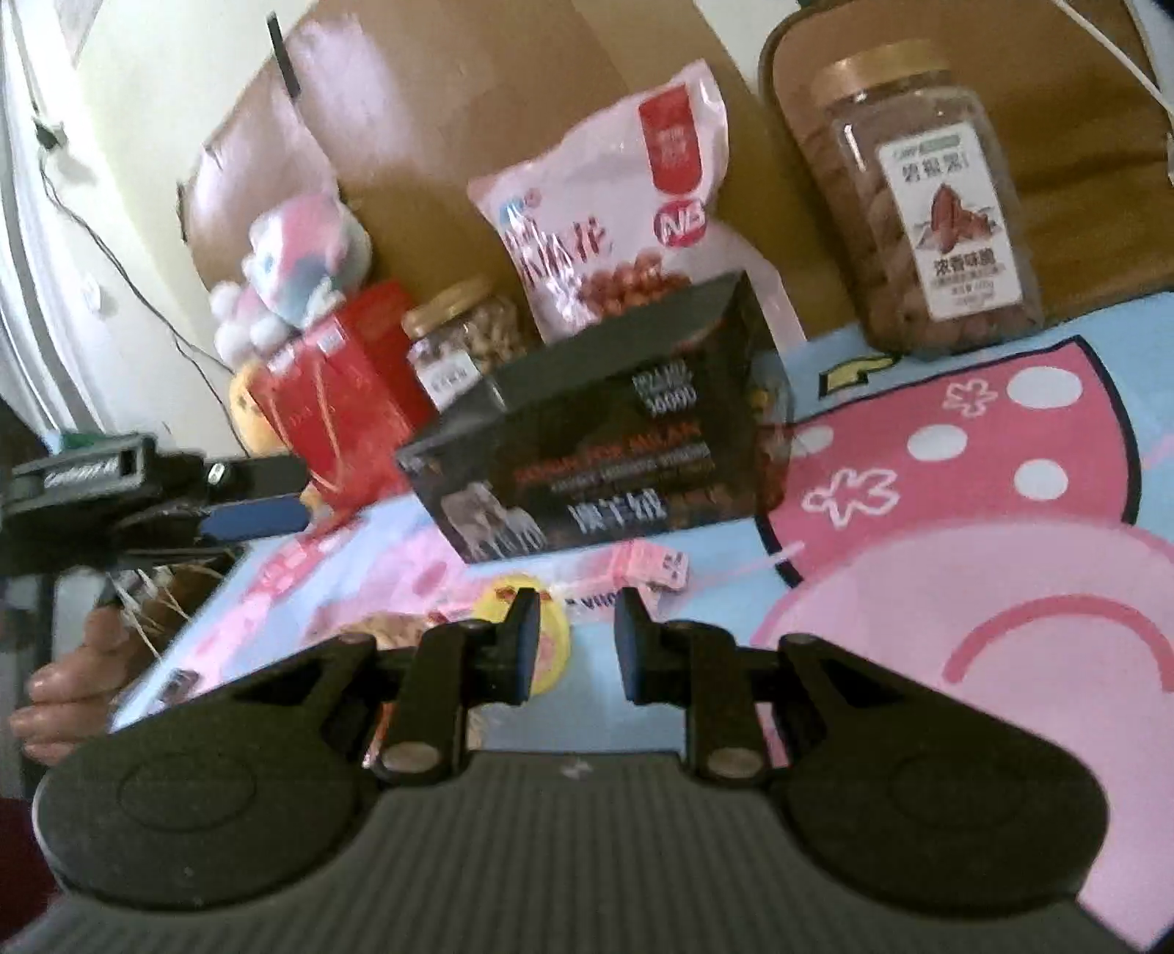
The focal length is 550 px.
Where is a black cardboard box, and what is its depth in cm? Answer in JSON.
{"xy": [629, 428], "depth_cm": 22.9}
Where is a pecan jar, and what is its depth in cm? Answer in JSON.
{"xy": [467, 332], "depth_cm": 43.1}
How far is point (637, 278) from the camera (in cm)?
37.1
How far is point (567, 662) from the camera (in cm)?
20.9
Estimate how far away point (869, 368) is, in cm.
28.4
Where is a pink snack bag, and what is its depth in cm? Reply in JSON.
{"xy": [605, 223], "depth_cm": 37.6}
